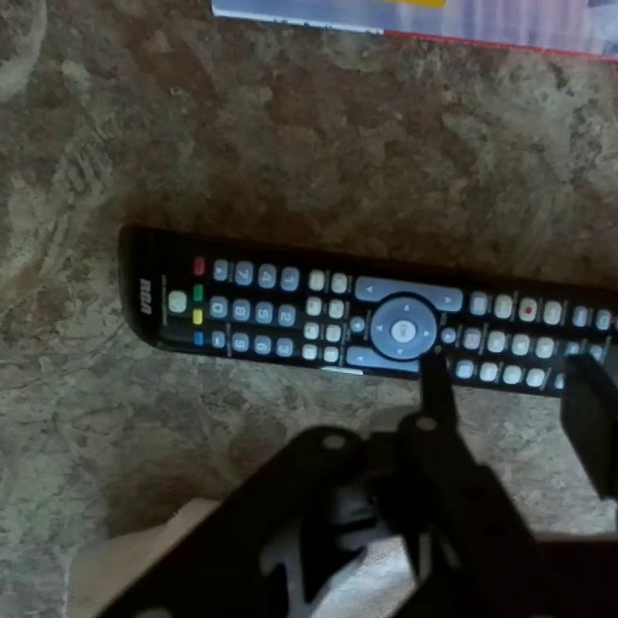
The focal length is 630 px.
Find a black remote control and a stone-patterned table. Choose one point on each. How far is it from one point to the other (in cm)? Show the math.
Black remote control: pixel (323, 297), depth: about 23.3 cm
Stone-patterned table: pixel (288, 154), depth: about 23.8 cm
Difference in the image plane: about 5.6 cm
Depth difference = 23.8 - 23.3 = 0.5 cm
Total distance = sqrt(difference in the image plane^2 + depth difference^2) = sqrt(5.6^2 + 0.5^2) = 5.6 cm
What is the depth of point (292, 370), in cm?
27.5
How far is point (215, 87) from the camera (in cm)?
22.7
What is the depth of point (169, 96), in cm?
22.8
